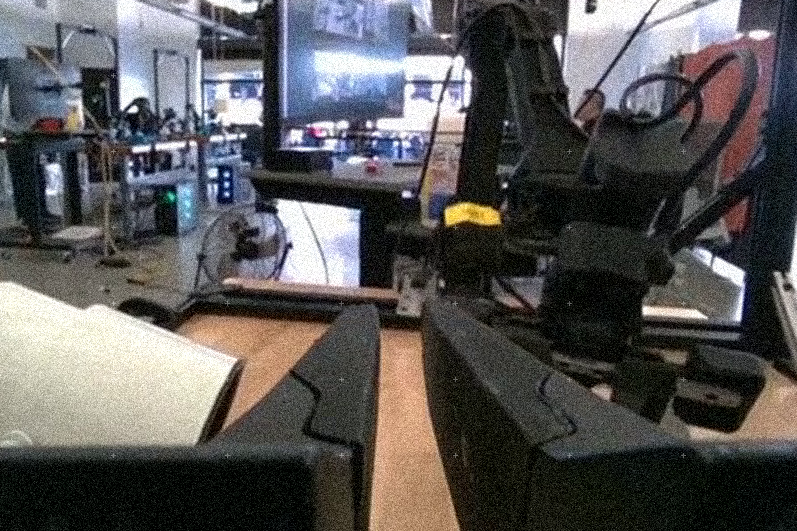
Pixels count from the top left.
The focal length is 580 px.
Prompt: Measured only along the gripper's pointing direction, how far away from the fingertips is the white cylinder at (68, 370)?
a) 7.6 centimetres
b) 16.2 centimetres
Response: b

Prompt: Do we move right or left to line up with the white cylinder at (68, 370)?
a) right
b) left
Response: b

